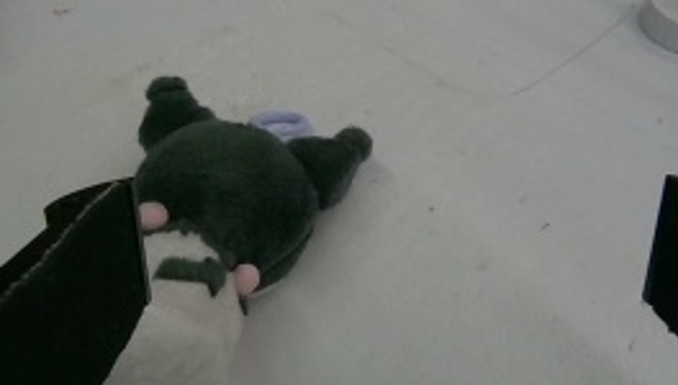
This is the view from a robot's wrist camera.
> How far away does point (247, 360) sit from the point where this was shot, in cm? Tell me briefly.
Looking through the camera, point (247, 360) is about 18.8 cm away.
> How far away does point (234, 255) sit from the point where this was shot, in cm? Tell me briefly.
Looking through the camera, point (234, 255) is about 16.9 cm away.
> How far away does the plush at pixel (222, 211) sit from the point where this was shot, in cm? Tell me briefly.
Looking through the camera, the plush at pixel (222, 211) is about 16.9 cm away.
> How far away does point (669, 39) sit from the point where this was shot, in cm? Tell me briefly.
Looking through the camera, point (669, 39) is about 28.6 cm away.
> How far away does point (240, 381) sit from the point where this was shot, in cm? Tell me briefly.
Looking through the camera, point (240, 381) is about 18.4 cm away.
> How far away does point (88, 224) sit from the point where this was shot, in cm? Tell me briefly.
Looking through the camera, point (88, 224) is about 7.9 cm away.
